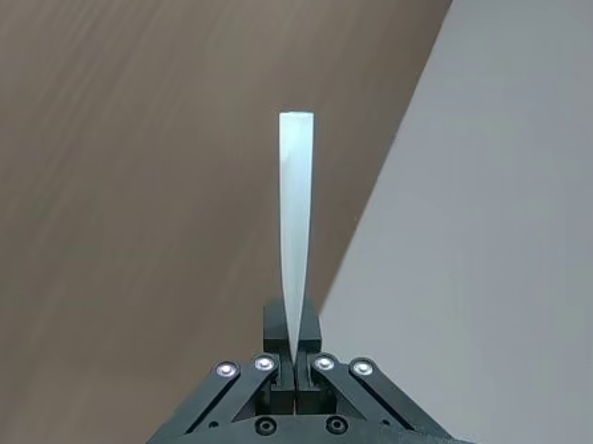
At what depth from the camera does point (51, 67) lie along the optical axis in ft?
0.889

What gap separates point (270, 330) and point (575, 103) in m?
0.475

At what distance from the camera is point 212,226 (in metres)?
0.401

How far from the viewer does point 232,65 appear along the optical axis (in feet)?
1.224

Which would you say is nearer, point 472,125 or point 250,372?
point 250,372

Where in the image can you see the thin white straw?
[297,214]

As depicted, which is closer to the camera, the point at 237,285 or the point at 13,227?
the point at 13,227

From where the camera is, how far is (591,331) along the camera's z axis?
0.457m

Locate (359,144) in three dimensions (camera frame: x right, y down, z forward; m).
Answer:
(0.064, -0.080, 0.538)

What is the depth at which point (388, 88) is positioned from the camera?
1.816ft

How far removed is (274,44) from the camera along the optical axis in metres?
0.401

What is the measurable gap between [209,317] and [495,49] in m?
0.417

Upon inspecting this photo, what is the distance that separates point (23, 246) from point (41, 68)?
9.9 cm

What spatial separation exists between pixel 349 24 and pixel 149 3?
21.8 centimetres

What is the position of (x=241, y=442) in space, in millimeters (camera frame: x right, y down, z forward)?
(-13, 51, 122)

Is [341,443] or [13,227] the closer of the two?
[341,443]

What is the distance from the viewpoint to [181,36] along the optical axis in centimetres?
33.2

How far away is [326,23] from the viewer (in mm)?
444
